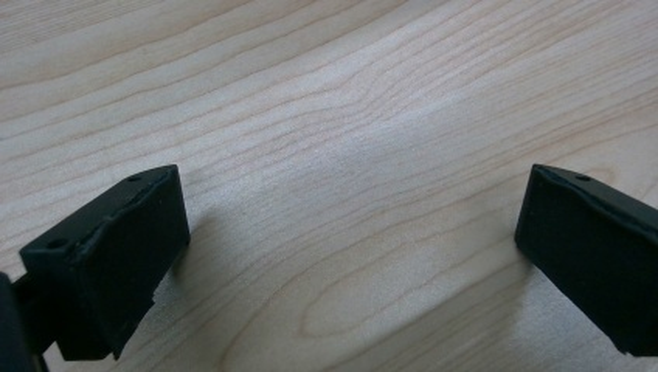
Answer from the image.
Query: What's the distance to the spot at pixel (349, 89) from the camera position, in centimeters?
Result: 11.8 cm.
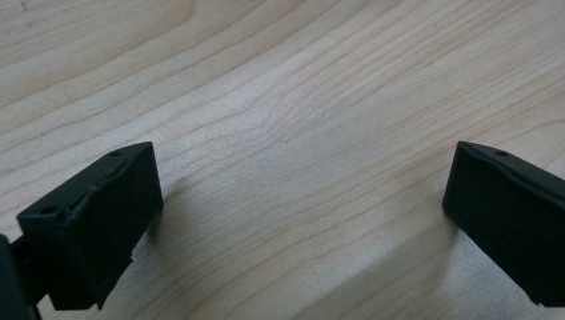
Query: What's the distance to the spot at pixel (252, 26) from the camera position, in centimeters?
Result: 12.8 cm.
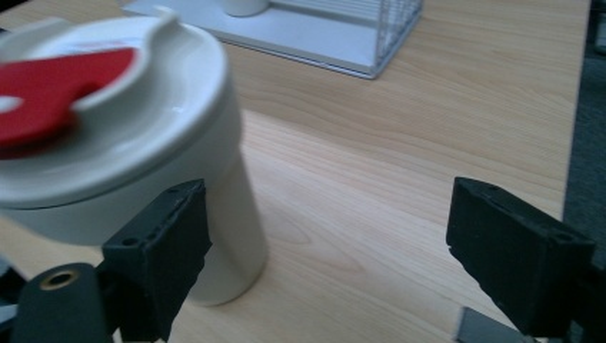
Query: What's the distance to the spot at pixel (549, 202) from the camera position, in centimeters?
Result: 22.5 cm.
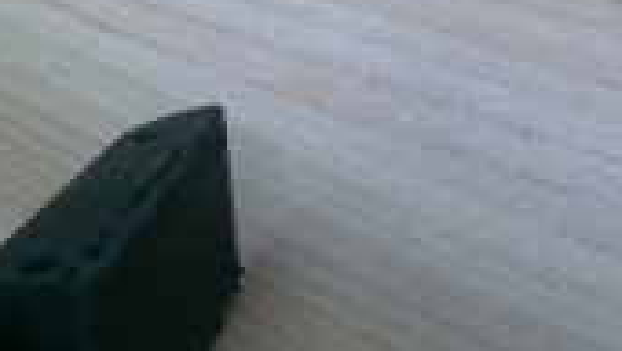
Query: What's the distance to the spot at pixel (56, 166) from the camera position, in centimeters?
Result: 12.3 cm.
